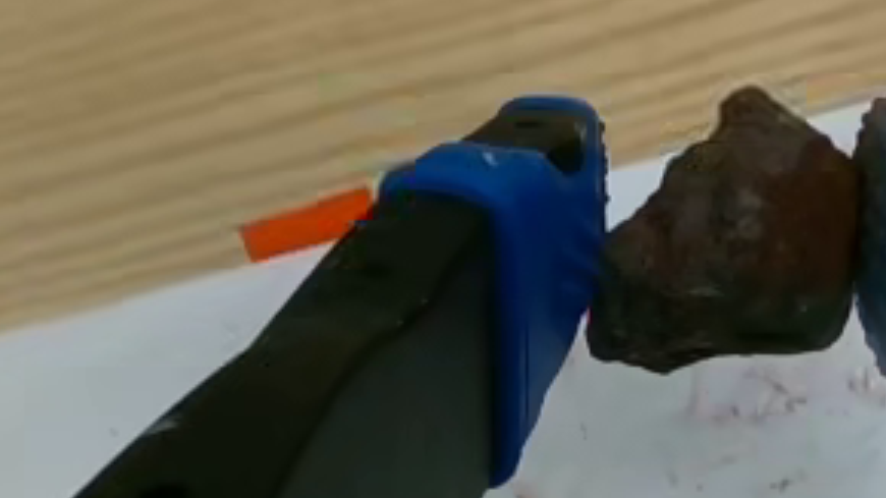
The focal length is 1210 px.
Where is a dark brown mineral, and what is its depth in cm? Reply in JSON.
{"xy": [737, 258], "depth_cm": 12.8}
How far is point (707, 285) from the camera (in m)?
0.130
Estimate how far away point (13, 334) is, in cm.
17.7
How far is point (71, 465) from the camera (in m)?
0.177
